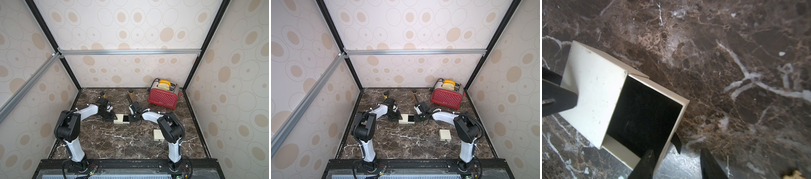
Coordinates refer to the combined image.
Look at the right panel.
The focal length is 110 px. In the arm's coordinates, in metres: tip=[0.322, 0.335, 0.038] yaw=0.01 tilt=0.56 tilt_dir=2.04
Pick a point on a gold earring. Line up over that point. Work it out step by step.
Gold earring: at (794, 178)
Spot straight below the gripper: (683, 143)
Offset right in the image: about 0.098 m
Offset up in the image: about -0.016 m
Image right, in the arm's axes = (cos(yaw), sin(yaw)) = (cos(0.01), sin(0.01)) = (1.000, 0.010)
Image up, in the arm's axes = (-sin(yaw), cos(yaw)) = (-0.010, 1.000)
Move = offset right * image right + offset up * image up = 0.098 * (1.000, 0.010) + (-0.016) * (-0.010, 1.000) = (0.098, -0.015) m
New position = tip + move = (0.322, 0.335) + (0.098, -0.015) = (0.420, 0.320) m
Length of the move = sqrt(0.098^2 + (-0.015)^2) = 0.099 m
Lined up already (within 0.02 m)? 0.099 >= 0.02, so no
